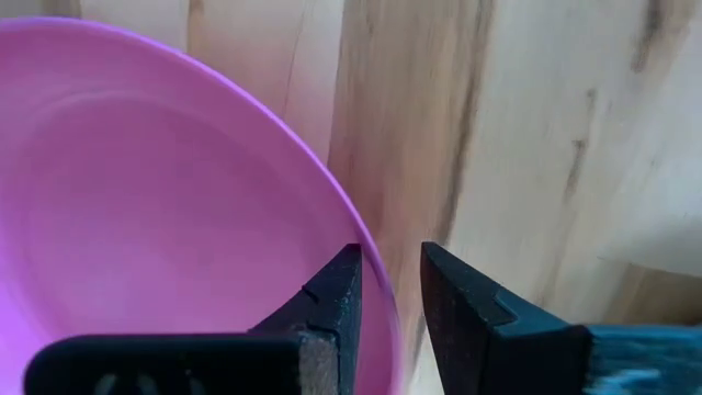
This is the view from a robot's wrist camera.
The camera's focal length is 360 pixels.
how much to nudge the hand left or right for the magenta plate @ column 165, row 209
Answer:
8.0 centimeters to the left, approximately.
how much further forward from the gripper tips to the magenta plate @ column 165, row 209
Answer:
2.1 centimeters in the pointing direction.
